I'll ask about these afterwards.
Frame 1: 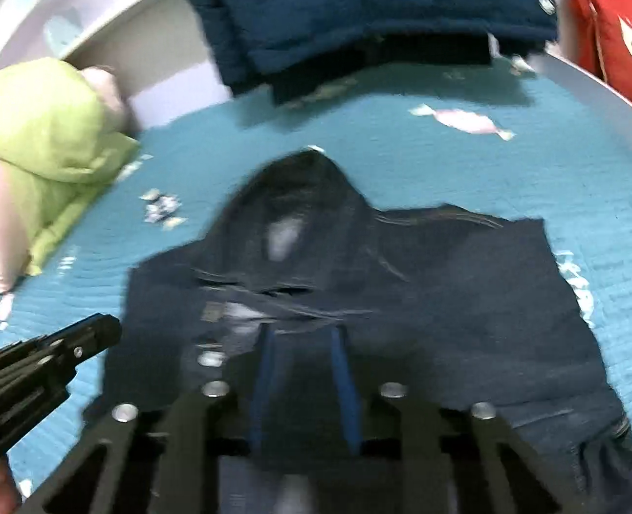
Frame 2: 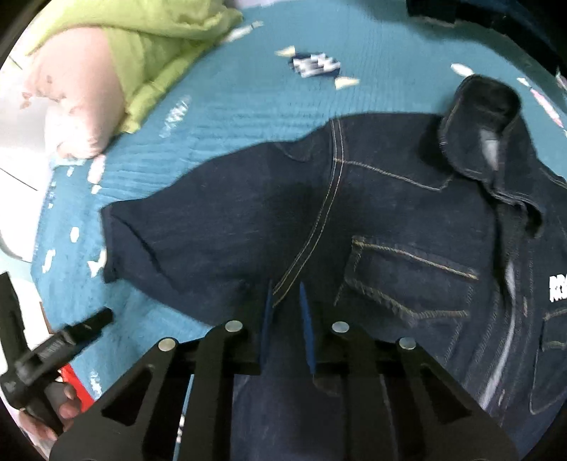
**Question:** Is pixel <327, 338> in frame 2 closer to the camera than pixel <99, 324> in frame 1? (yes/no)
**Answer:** Yes

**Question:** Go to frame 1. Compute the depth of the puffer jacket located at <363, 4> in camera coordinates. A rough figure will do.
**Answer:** Around 0.33 m

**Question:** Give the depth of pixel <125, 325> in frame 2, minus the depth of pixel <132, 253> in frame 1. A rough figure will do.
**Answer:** -0.18 m

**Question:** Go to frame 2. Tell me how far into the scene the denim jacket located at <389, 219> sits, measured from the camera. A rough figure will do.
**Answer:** Around 0.18 m

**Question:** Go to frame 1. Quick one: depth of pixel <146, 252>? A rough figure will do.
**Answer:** Around 0.40 m

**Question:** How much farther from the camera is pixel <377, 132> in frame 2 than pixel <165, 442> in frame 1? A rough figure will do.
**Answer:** 0.14 m

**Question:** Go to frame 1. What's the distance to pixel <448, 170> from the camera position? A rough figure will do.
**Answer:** Around 0.37 m

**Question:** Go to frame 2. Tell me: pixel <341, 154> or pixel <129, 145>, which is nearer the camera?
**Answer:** Pixel <341, 154>

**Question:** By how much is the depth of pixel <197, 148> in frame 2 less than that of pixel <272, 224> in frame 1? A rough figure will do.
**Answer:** 0.06 m

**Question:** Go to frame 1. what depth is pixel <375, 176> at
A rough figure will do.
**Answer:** Around 0.39 m

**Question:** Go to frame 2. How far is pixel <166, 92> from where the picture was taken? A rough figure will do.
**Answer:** Around 0.37 m

